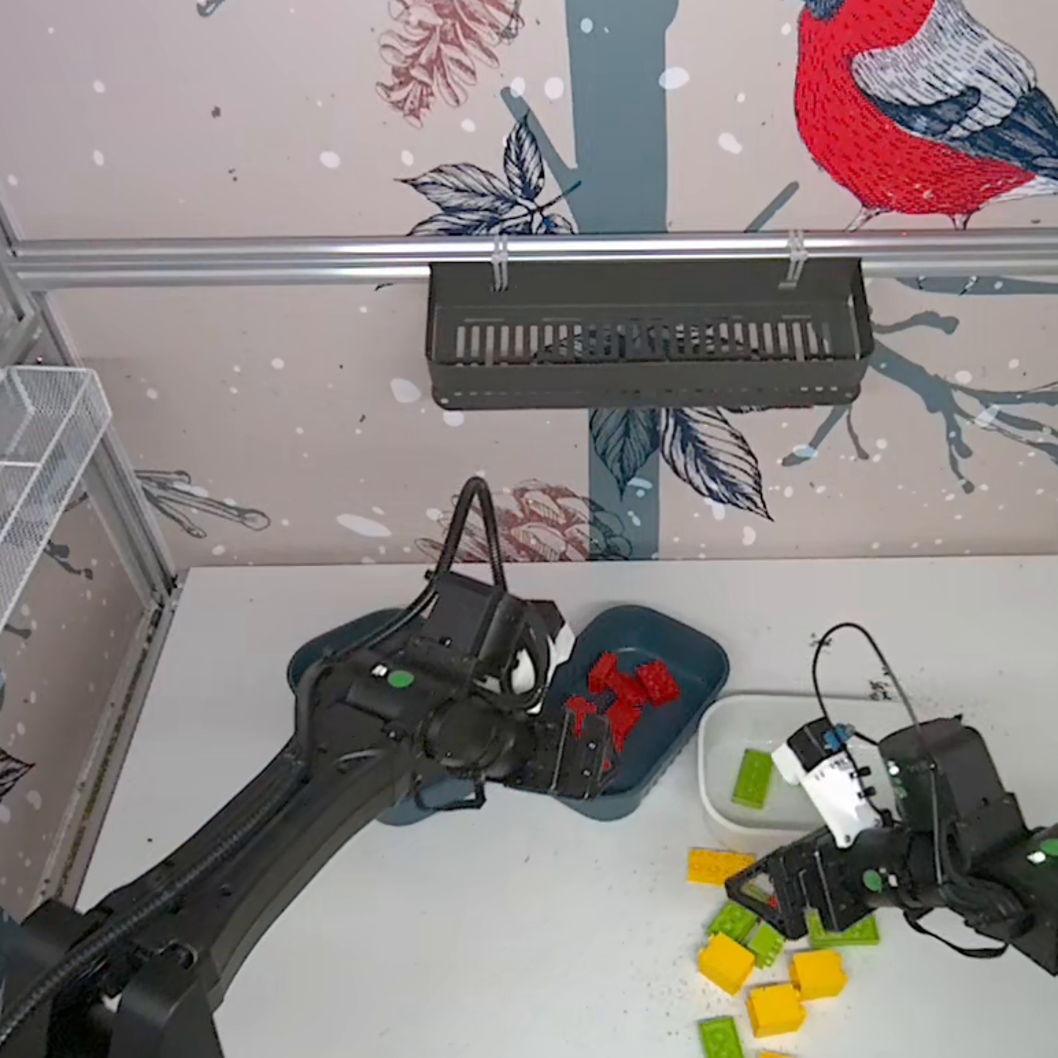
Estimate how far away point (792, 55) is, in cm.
87.1
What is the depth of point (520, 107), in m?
0.898
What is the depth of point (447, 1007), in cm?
89.4
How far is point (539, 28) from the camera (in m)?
0.849
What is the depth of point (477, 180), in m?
0.944
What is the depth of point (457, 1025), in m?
0.889
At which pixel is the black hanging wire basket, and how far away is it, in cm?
(500, 335), 97.4 cm
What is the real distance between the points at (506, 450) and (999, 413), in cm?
56.9
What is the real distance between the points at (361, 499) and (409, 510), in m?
0.059
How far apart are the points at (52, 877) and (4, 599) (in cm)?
37.3
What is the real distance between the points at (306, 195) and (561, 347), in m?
0.298
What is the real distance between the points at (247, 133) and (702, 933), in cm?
85.0
